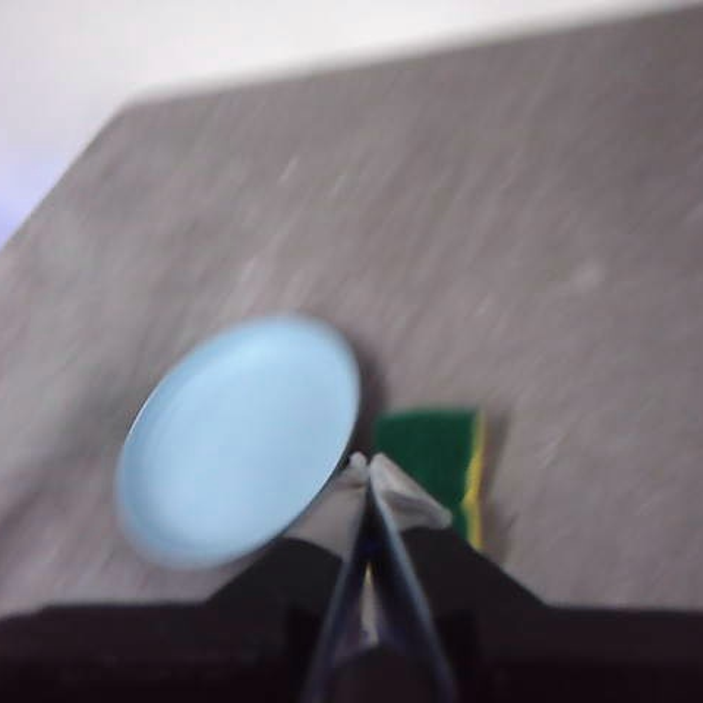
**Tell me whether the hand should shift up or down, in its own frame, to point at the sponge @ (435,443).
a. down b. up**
a

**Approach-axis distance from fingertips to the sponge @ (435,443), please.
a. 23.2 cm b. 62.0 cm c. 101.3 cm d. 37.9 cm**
a

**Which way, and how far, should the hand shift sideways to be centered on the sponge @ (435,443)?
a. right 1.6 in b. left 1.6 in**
a

